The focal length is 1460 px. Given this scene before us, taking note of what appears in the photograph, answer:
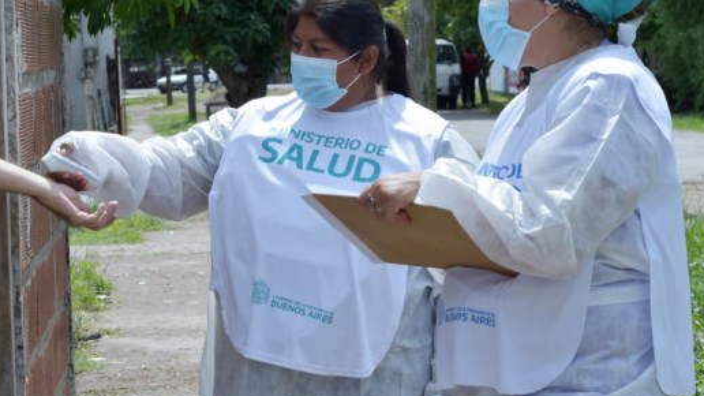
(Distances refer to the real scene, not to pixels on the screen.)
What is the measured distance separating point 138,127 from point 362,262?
3235 cm

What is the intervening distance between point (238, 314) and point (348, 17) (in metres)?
0.85

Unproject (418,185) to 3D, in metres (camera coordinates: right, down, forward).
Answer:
(0.12, -0.02, 2.72)

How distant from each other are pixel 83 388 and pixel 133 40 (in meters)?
9.04

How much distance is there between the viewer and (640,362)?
111 inches

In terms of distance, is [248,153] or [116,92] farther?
[116,92]

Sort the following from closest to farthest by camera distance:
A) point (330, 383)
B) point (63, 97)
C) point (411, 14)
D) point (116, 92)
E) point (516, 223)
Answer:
point (516, 223)
point (330, 383)
point (63, 97)
point (411, 14)
point (116, 92)

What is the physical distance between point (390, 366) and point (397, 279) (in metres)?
0.22

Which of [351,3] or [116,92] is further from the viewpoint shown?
[116,92]

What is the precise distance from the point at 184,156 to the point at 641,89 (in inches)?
59.3

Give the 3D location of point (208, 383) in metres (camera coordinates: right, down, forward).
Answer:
(-0.39, 0.50, 3.91)

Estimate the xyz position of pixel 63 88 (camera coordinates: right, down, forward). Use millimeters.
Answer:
(-932, -355, 4694)

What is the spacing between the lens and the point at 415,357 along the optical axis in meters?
3.75

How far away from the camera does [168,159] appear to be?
3.86 meters

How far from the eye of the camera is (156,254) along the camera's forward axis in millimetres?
12379

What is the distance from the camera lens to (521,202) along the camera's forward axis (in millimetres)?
2672

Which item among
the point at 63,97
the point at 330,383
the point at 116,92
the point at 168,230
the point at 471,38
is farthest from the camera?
the point at 471,38

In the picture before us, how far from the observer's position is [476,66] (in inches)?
1657

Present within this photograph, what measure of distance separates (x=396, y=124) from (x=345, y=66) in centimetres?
21

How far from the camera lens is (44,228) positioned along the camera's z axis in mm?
4114

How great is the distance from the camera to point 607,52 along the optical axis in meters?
2.87

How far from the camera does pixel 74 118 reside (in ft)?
51.6

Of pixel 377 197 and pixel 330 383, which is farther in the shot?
pixel 330 383
